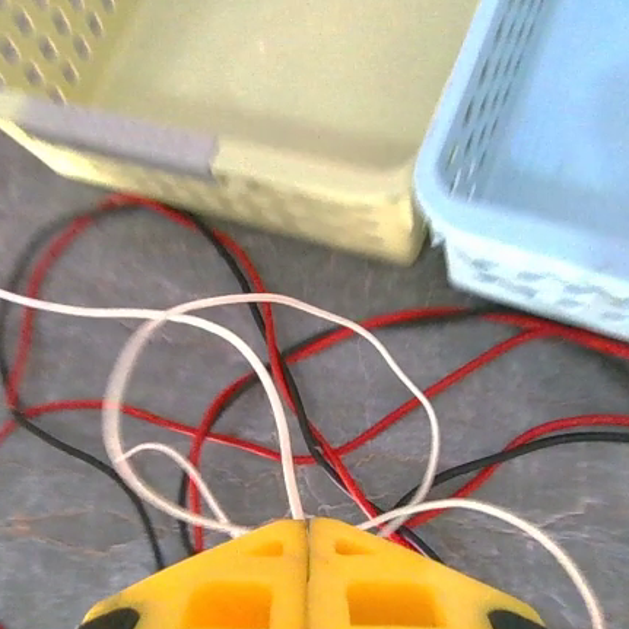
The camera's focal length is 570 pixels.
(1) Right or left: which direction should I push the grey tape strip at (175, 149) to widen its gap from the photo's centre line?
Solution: left
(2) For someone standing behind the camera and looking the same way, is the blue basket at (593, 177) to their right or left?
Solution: right
